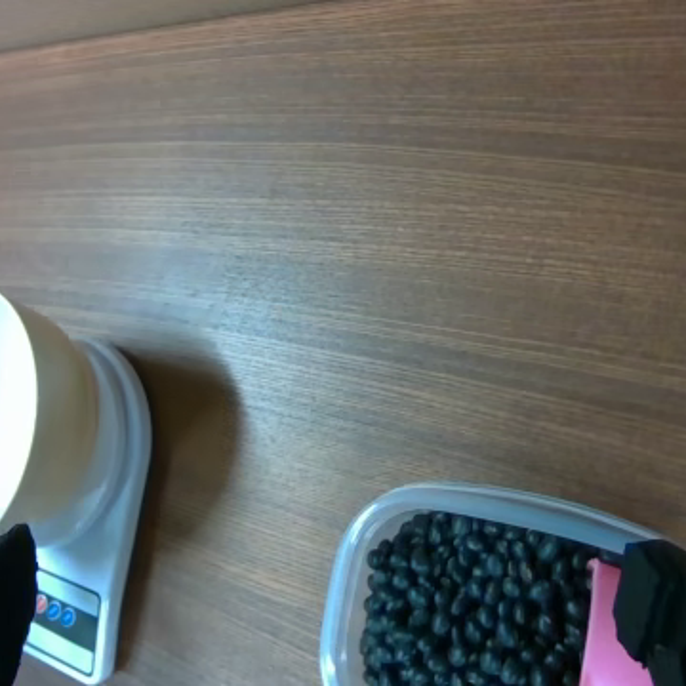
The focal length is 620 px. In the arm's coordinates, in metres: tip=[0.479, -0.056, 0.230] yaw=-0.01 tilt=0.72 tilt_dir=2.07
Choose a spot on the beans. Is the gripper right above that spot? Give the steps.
Beans: pixel (483, 595)
Spot straight below the gripper: (505, 501)
Gap right in the picture ~ -0.014 m
Gap up in the picture ~ -0.040 m
Picture right, in the arm's axes = (cos(yaw), sin(yaw)) = (cos(-0.01), sin(-0.01)) = (1.000, -0.010)
Picture up, in the arm's axes = (-sin(yaw), cos(yaw)) = (0.010, 1.000)
Move = gap right * picture right + gap up * picture up = -0.014 * (1.000, -0.010) + (-0.040) * (0.010, 1.000) = (-0.014, -0.040) m
Goal = tip + move = (0.479, -0.056) + (-0.014, -0.040) = (0.465, -0.096) m
Length of the move = sqrt((-0.014)**2 + (-0.040)**2) = 0.042 m
Lined up (within 0.02 m)? 0.042 >= 0.02, so no
